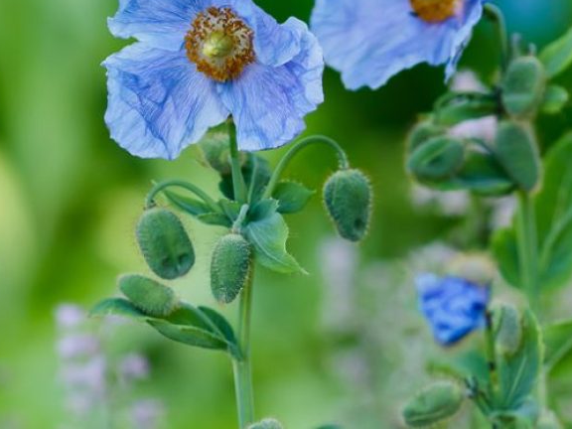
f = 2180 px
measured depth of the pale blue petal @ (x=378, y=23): 32.5 inches.
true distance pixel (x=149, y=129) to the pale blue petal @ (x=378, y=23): 5.0 inches.
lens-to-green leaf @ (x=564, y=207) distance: 34.6 inches.
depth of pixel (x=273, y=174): 28.9 inches.
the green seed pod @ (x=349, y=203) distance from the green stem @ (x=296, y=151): 1.0 inches.
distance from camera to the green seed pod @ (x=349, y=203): 29.4 inches.
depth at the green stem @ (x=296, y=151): 29.2 inches.
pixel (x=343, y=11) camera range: 32.3 inches.
